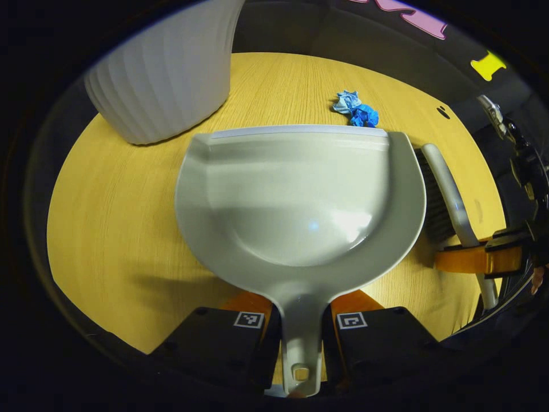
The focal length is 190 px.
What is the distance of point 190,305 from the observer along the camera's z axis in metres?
0.130

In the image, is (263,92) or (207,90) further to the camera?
(263,92)

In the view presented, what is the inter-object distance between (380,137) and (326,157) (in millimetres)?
55

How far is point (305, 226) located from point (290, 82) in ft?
0.898

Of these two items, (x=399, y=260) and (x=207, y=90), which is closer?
(x=399, y=260)

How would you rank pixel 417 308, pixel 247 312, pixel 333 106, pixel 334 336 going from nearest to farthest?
pixel 334 336, pixel 247 312, pixel 417 308, pixel 333 106

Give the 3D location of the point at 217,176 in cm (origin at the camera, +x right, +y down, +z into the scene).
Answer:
(-5.2, -3.0, 15.7)

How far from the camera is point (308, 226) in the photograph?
0.141 metres

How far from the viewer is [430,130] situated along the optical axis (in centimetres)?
23.8

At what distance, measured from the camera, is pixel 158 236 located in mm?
149

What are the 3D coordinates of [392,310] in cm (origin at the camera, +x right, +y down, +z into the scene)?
(5.6, 5.9, 6.2)

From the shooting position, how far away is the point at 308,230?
140 mm

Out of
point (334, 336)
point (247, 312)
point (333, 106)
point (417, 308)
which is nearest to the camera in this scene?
point (334, 336)

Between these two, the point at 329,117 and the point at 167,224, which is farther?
the point at 329,117

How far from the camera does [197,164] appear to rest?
0.149 metres

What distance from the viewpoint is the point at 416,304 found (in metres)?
0.132

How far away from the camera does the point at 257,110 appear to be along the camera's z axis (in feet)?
0.694

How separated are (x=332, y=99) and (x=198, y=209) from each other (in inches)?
10.28

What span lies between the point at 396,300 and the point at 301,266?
121 millimetres

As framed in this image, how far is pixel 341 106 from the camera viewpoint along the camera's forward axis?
20.9 cm

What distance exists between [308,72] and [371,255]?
0.365 m

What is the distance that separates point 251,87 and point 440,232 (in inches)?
13.78

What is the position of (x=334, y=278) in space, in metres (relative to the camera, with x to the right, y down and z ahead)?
(0.039, 0.055, 0.108)
